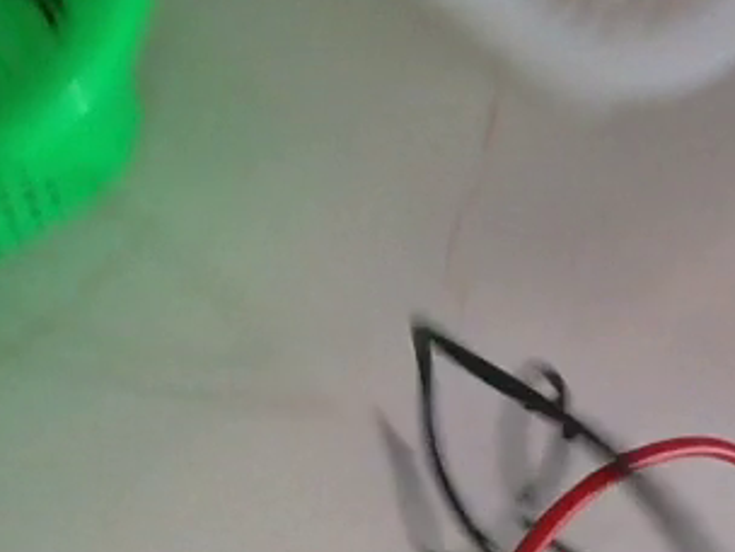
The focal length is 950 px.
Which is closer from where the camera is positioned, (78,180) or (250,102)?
(78,180)

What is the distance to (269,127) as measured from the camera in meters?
0.328

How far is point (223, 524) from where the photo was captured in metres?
0.290

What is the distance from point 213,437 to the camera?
0.299 m

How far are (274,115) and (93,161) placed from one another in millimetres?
64

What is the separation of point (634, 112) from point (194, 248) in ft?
0.495

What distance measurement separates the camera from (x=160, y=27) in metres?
0.344

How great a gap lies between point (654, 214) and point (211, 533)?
0.560ft

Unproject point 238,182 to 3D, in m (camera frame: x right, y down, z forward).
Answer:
(-0.041, -0.030, 0.323)

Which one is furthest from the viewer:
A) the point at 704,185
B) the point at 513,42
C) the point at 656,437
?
the point at 704,185

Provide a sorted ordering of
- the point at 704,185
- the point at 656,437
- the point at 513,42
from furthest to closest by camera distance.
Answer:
the point at 704,185 → the point at 656,437 → the point at 513,42

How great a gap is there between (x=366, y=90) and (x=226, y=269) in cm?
7.6

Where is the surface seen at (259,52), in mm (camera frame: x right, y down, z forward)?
(-35, -75, 337)

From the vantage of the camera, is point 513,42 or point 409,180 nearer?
point 513,42

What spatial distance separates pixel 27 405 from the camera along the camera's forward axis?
1.018 feet

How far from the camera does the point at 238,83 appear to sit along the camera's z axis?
33.4 cm

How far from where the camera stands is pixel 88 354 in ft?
1.025

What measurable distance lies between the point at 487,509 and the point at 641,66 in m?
0.140

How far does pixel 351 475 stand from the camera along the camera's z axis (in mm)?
289

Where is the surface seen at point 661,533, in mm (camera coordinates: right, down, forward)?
(87, 77, 271)

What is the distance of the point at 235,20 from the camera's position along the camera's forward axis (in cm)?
34.1

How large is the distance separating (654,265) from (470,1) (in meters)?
0.120
